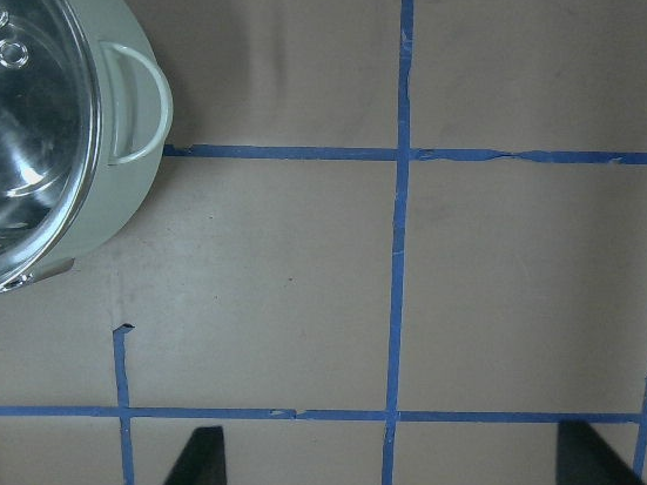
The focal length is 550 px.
Judging from the image, how far is pixel column 410, row 331 from pixel column 26, row 242?
A: 7 cm
B: 63 cm
C: 30 cm
D: 15 cm
Answer:
C
I want to know how far pixel column 132, row 2 is from the camera.
A: 73 cm
B: 43 cm
Answer:
B
What's the camera depth reading for pixel column 48, row 322?
A: 99 cm
B: 25 cm
C: 49 cm
Answer:
C
camera to pixel column 26, row 242 distance pls
A: 51 cm
B: 34 cm
C: 23 cm
D: 77 cm
Answer:
B
